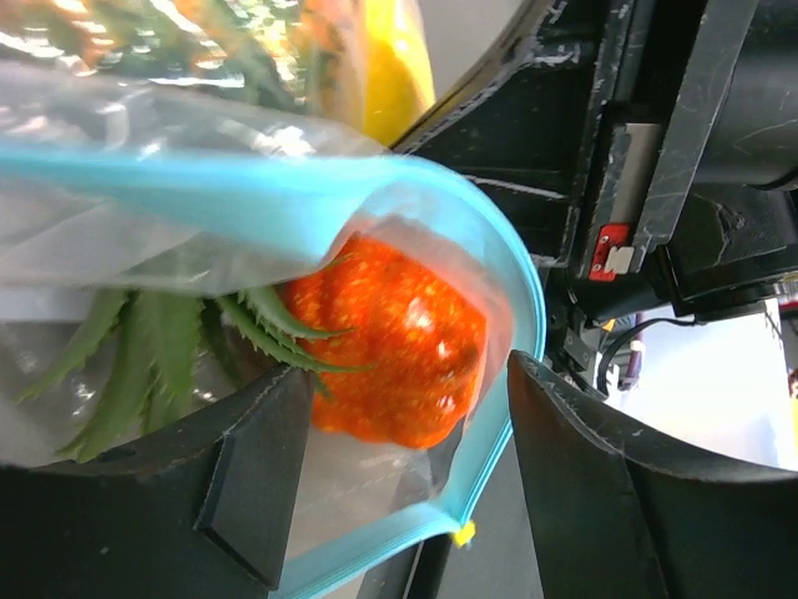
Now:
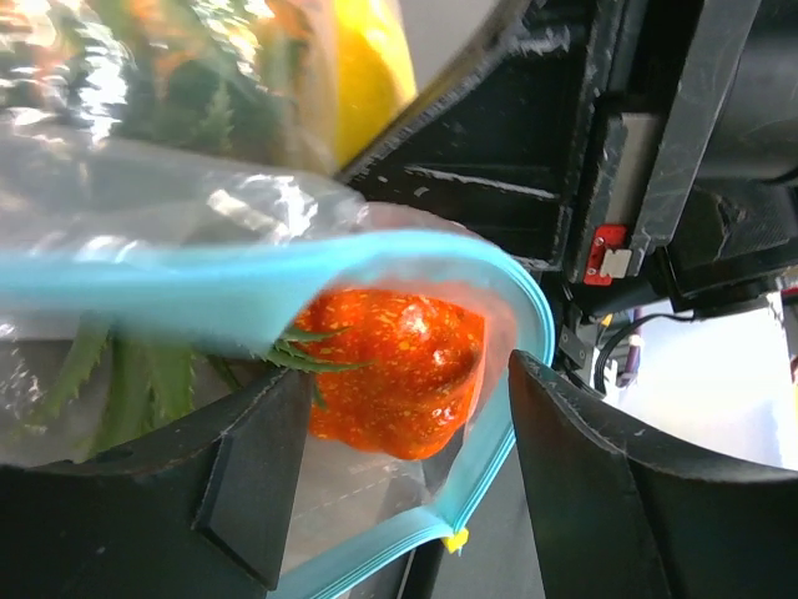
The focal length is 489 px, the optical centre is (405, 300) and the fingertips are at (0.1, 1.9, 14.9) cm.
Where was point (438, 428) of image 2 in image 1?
[444, 416]
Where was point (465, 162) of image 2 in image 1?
[481, 165]
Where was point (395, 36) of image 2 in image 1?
[417, 46]
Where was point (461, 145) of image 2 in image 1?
[478, 149]
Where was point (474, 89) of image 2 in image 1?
[491, 96]
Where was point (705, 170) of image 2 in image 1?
[702, 175]
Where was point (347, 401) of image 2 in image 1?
[355, 392]
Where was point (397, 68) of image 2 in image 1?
[418, 75]
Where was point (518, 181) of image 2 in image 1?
[529, 183]
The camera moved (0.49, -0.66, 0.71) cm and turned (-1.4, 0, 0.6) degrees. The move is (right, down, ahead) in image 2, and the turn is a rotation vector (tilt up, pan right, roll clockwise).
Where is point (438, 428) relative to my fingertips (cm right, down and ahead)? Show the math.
Match in image 1: (444, 416)
Lens distortion: small
Corrected for the turn = (444, 416) rotated by (1.4, 0, -0.6) degrees = (445, 403)
Shift in y = 403 - 428 = -25 px
Pixels from centre = 403 - 300 = 103 px
Depth = (focal length * move down - pixels from centre * move ahead) / shift = (489 * (-0.66) - 103 * 0.71) / (-25) = (-322.74 - 73.13) / (-25) = -395.87 / (-25) = 15.8 cm
Right of the camera = (x - centre x) * depth / focal length = (438 - 405) * 15.8 / 489 = 1.1 cm
Down from the camera = (y - centre y) * depth / focal length = (428 - 300) * 15.8 / 489 = 4.1 cm
From the fingertips = (right, down, depth) - fingertips = (1.1, 4.1, 15.8) - (0.1, 1.9, 14.9) = (1.0, 2.2, 0.9) cm
Between the fingers? no
